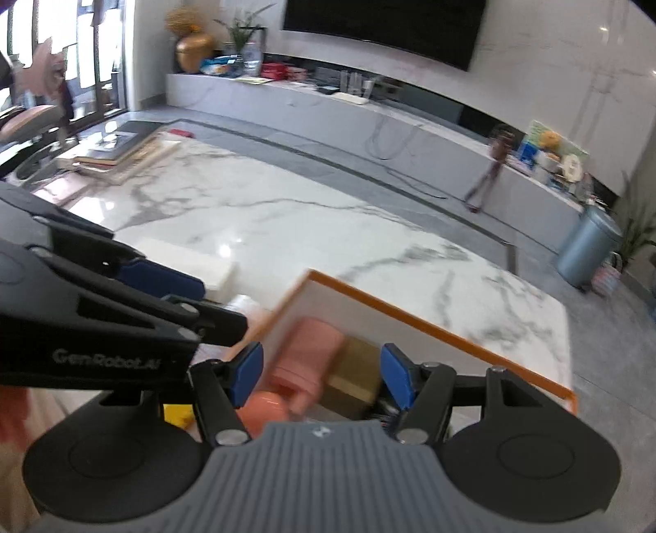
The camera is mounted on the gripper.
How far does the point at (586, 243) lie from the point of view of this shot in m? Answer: 1.132 m
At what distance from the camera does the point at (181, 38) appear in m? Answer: 1.746 m
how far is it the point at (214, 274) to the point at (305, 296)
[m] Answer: 0.143 m
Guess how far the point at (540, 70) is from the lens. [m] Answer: 1.076 m
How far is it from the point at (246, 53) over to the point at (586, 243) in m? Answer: 2.505 m
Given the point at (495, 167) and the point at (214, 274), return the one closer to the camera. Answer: the point at (214, 274)
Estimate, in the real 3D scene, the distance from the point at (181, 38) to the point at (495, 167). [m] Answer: 2.507 m
